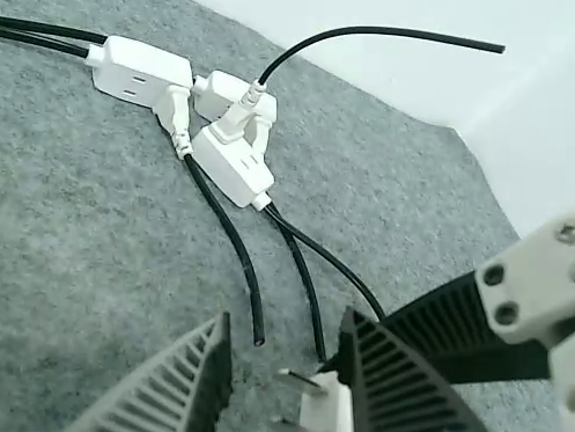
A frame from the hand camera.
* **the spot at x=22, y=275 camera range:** 16.0 centimeters
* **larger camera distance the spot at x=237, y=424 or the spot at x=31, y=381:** the spot at x=237, y=424
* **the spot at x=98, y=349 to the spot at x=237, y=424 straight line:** 5.8 centimeters
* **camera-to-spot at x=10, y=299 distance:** 15.5 centimeters
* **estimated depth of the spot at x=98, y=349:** 16.6 centimeters
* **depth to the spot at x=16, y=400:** 14.4 centimeters
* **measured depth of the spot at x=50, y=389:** 15.1 centimeters
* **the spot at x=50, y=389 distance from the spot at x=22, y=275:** 3.6 centimeters
